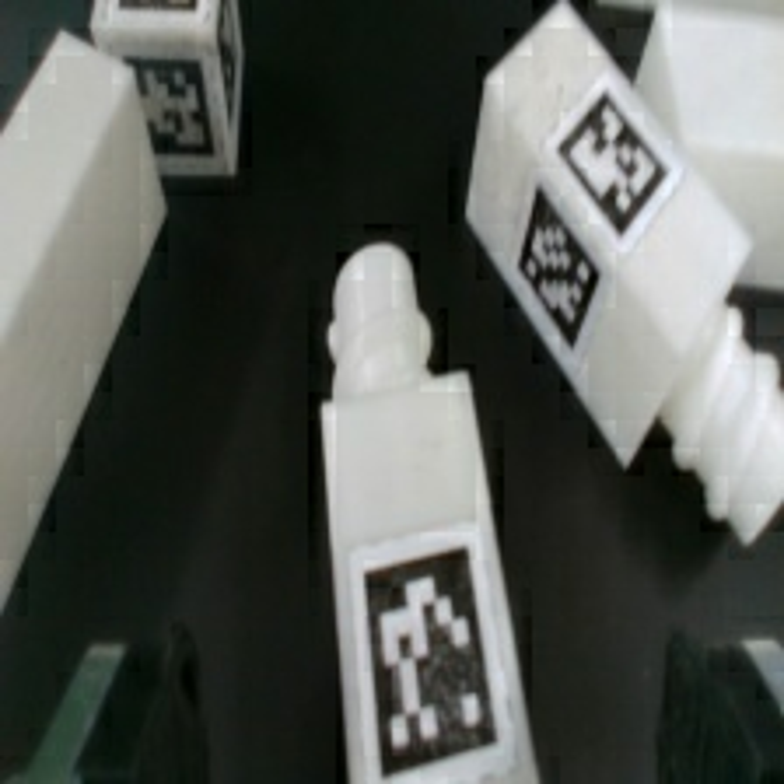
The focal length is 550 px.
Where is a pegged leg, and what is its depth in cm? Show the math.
Location: (414, 526)
Endpoints: (334, 531), (493, 508)
Apparent size = √((493 − 334)² + (531 − 508)²) = 161 px
True size ≈ 3.0 cm
Distance from the camera = focal length × true size / apparent size = 550 × 3.0 / 161 = 10.2 cm
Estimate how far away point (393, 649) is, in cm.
9.6
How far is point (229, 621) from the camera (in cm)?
12.6
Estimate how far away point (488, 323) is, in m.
0.155
